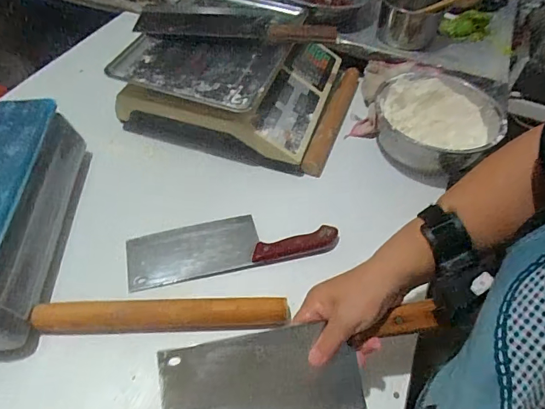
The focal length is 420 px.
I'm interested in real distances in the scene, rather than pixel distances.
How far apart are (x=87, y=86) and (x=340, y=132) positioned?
1.703ft

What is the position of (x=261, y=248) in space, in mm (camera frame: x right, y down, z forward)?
(-15, 60, 562)

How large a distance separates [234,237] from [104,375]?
0.752ft

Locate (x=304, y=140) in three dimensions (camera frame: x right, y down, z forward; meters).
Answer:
(0.052, -0.104, 0.680)

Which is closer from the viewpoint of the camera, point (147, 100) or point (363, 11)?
point (147, 100)

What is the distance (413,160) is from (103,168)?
0.49 meters

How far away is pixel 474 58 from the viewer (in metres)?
0.82

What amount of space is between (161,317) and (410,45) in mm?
684

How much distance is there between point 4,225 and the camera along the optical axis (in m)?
0.46

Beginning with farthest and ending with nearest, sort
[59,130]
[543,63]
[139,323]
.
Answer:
[543,63]
[59,130]
[139,323]

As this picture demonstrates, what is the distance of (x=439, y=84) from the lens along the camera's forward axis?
0.75 meters

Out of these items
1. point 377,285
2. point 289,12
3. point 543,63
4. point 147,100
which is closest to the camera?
point 377,285

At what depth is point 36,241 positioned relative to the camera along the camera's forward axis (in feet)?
1.63

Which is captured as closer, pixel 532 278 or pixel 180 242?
pixel 532 278

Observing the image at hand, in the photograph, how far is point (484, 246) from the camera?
0.38 meters

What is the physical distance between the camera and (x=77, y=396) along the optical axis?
0.45 metres

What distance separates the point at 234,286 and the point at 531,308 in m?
0.37

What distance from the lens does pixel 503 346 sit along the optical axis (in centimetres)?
25.9

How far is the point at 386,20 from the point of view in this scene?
2.659ft

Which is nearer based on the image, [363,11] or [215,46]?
[215,46]

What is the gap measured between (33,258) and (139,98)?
29.3cm

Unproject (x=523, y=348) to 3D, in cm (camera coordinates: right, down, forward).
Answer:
(14.9, 8.6, 24.8)

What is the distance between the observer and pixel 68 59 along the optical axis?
80.5cm
